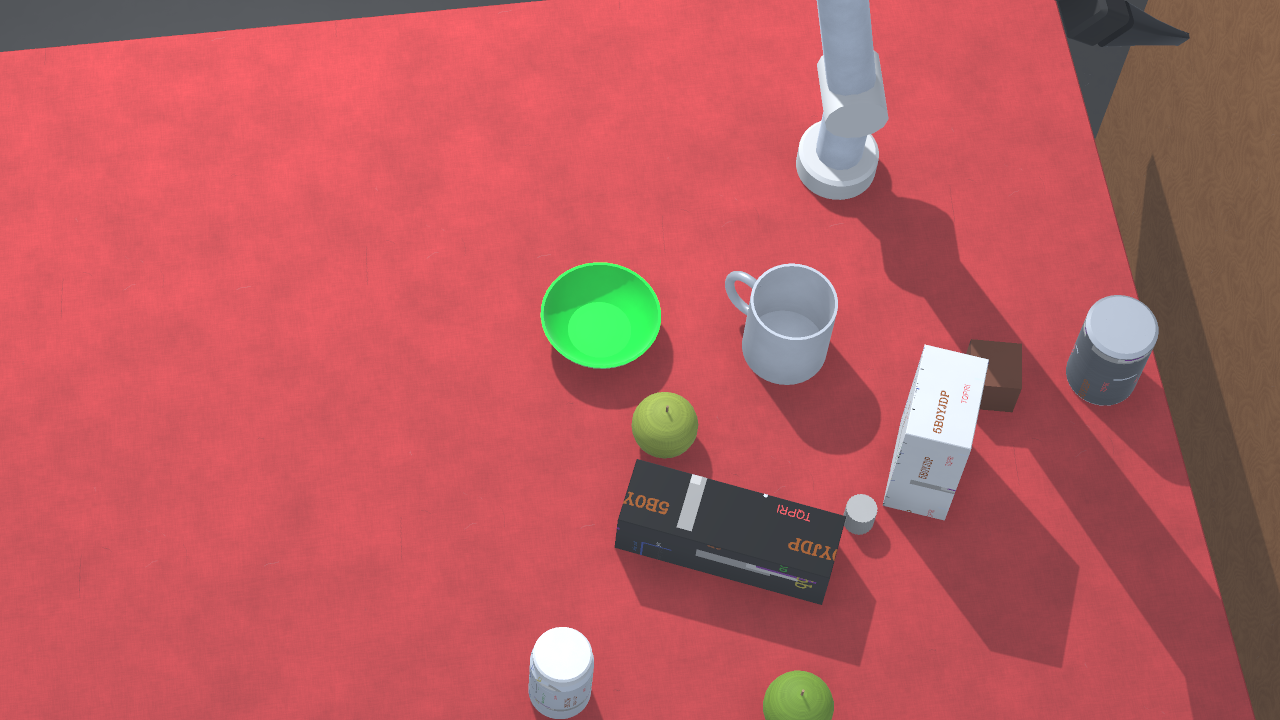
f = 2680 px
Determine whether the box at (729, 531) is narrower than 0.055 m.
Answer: no
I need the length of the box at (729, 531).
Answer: 0.21 m
